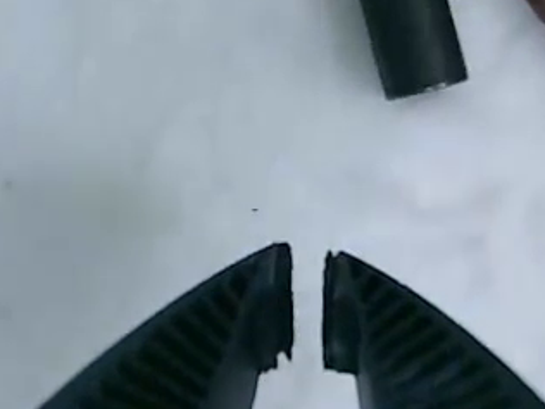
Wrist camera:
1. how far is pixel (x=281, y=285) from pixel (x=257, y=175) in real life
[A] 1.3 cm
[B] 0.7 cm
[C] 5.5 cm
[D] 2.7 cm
C
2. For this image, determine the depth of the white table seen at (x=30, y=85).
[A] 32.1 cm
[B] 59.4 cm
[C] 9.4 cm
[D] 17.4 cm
D
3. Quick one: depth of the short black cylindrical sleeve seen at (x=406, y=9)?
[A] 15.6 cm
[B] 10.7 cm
A
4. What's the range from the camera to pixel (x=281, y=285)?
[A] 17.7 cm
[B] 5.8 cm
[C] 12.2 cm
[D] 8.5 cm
C
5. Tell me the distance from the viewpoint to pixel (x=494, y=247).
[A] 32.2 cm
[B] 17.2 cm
B
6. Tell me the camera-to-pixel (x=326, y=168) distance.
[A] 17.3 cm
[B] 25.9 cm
A
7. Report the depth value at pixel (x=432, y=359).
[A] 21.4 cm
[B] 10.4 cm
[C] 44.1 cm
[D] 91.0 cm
B
